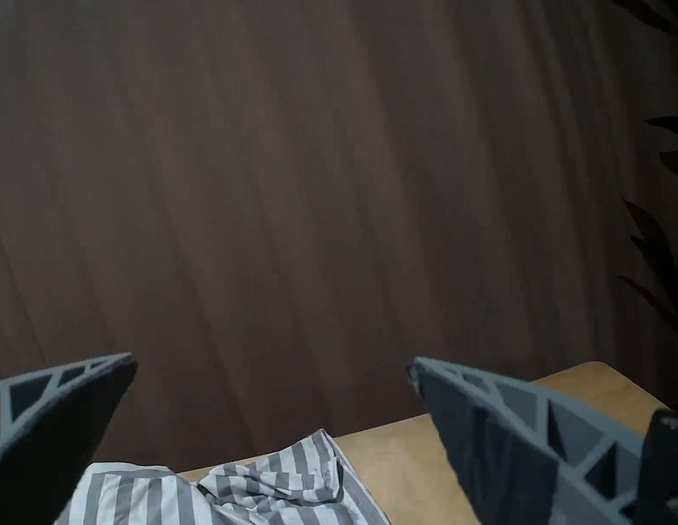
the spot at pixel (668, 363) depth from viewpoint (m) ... 1.10
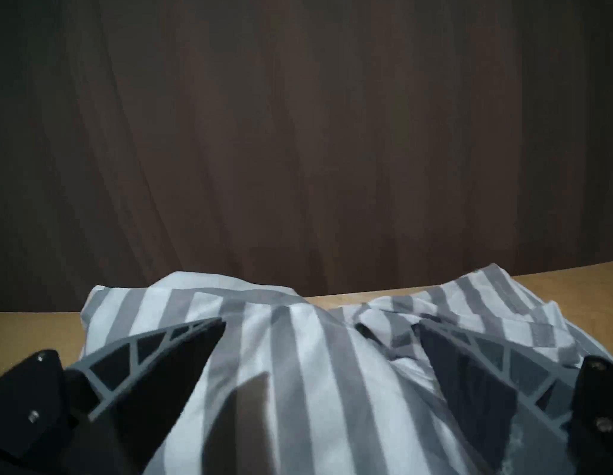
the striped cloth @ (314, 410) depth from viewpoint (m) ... 0.13
